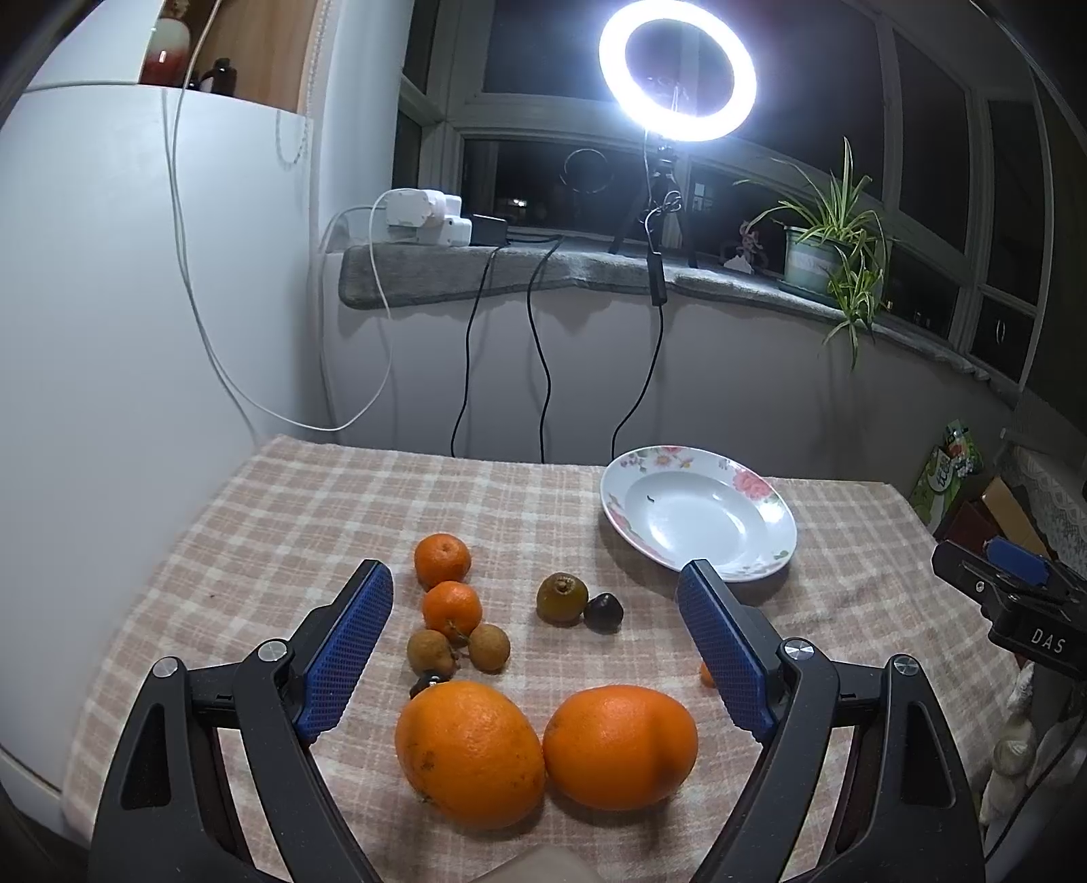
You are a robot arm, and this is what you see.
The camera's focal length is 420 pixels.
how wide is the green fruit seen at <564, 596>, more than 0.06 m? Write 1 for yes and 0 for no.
0
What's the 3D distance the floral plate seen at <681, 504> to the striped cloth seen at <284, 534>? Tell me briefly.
Approximately 0.351 m.
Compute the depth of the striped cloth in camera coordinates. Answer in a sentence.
That's 0.298 m.
